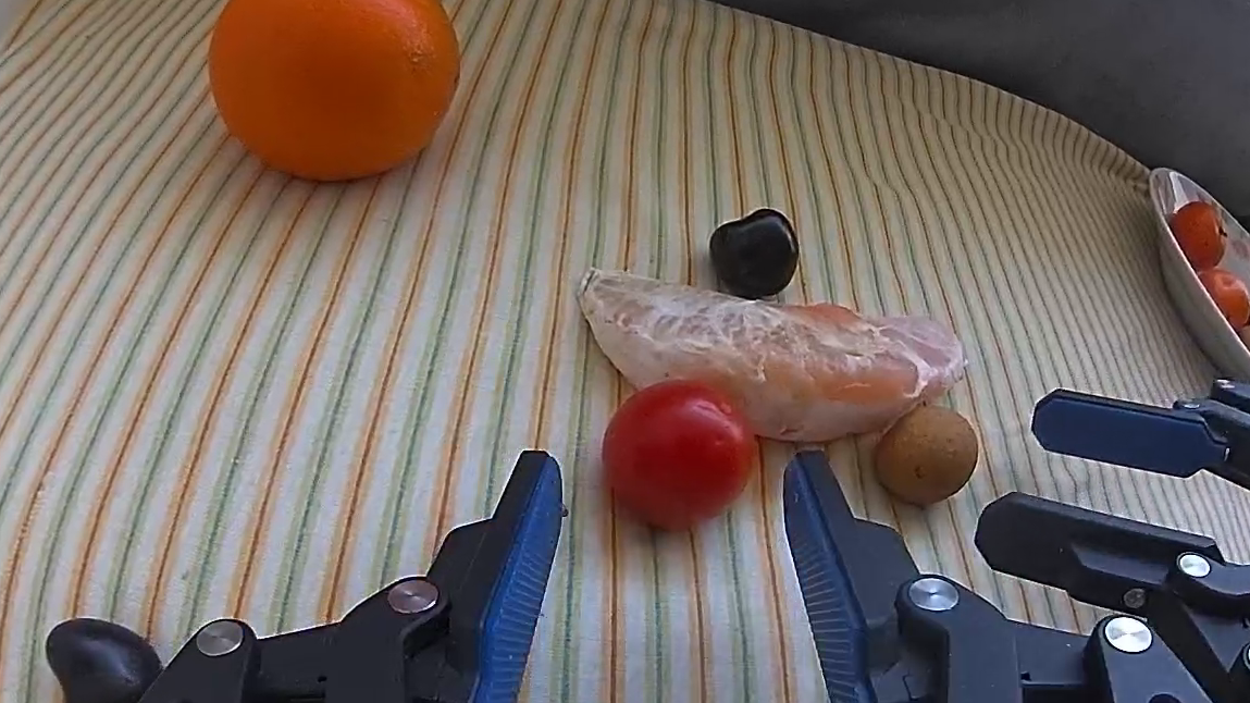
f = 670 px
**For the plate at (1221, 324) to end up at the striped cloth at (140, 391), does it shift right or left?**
Left.

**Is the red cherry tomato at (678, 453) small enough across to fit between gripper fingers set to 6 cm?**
Yes.

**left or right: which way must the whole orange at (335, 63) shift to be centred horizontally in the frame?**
Right.

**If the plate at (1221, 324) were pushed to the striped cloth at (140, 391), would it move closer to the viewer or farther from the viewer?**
Closer.

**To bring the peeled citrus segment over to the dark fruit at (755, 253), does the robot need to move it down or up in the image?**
Up.

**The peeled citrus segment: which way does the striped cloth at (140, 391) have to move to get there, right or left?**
Right.

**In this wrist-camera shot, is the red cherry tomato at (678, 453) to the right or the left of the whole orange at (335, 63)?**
Right.

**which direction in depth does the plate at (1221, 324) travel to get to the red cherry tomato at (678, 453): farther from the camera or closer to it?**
Closer.

